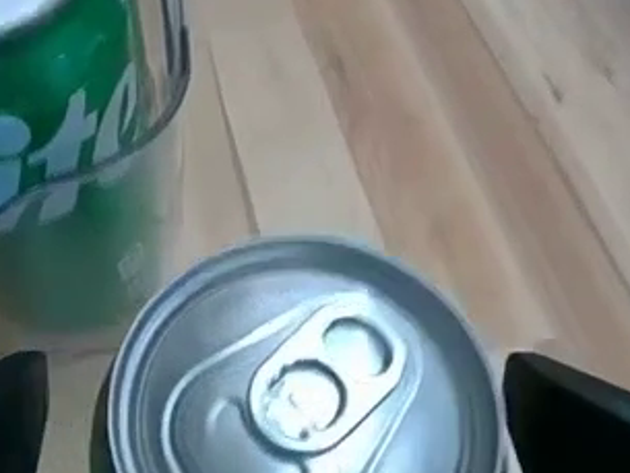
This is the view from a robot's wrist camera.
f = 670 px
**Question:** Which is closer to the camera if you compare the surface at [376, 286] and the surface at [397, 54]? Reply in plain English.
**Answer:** Of the two, the surface at [376, 286] and the surface at [397, 54], the one nearest the camera is the surface at [376, 286].

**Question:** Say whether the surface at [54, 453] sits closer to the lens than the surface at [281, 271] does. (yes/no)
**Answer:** No

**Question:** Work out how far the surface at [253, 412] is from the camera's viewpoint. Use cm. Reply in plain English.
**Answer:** The distance between the lens and the surface at [253, 412] is 10.7 centimetres.

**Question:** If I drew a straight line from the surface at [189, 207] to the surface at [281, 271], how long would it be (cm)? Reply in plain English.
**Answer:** distance from the surface at [189, 207] to the surface at [281, 271] is roughly 14.2 centimetres

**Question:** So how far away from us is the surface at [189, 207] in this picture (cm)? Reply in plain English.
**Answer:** The distance between the lens and the surface at [189, 207] is 25.6 centimetres.

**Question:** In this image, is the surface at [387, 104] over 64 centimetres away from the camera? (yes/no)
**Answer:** No

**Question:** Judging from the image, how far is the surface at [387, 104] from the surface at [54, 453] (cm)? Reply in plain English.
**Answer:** Measured in 3D, the distance from the surface at [387, 104] to the surface at [54, 453] is 19.0 centimetres.

